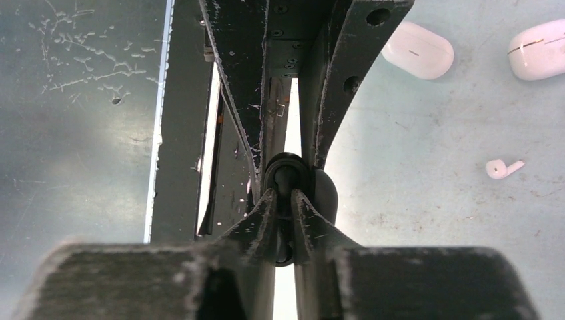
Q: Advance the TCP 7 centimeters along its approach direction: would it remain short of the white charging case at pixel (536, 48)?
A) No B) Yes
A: B
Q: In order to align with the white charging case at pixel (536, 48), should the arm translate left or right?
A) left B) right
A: B
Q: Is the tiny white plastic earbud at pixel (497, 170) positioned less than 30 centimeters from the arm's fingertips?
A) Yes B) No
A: A
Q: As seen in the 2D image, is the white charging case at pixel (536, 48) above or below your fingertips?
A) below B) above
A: B
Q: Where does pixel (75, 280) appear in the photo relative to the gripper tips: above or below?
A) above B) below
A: B
